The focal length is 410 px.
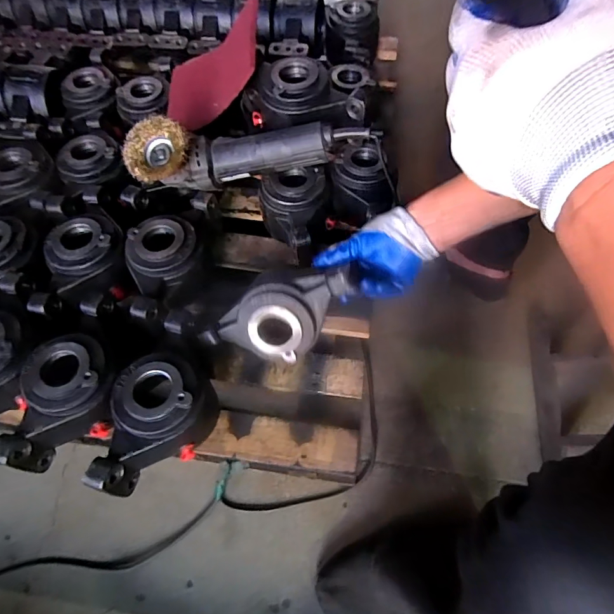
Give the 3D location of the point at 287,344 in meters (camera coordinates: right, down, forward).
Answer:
(-0.025, 0.050, 0.537)

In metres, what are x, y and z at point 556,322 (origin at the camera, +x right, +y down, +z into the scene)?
(0.449, 0.028, 0.728)

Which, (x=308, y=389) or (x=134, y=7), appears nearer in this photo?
(x=308, y=389)

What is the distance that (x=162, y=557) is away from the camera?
0.569 m

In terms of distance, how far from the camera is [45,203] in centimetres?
66.4

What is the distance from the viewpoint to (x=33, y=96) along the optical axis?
0.797 m

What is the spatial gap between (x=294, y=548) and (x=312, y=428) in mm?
182

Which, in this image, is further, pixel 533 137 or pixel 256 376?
pixel 256 376

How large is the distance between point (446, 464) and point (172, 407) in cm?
41.6

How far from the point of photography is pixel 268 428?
0.554m

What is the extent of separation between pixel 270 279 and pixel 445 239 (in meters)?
0.222

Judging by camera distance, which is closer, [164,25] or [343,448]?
[343,448]

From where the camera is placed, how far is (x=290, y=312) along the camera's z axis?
1.706 ft

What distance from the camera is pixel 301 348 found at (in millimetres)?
541

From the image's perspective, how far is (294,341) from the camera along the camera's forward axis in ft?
1.750

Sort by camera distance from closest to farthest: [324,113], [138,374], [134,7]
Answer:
[138,374], [324,113], [134,7]

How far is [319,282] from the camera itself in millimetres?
526

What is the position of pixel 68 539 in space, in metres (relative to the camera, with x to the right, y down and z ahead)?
(-0.339, 0.331, 0.581)

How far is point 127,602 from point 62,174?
649mm

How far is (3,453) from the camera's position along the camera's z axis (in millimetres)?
470

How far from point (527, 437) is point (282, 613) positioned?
1.452 feet

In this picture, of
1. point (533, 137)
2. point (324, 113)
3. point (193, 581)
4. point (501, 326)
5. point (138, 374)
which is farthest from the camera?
point (501, 326)

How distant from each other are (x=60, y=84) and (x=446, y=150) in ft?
2.820
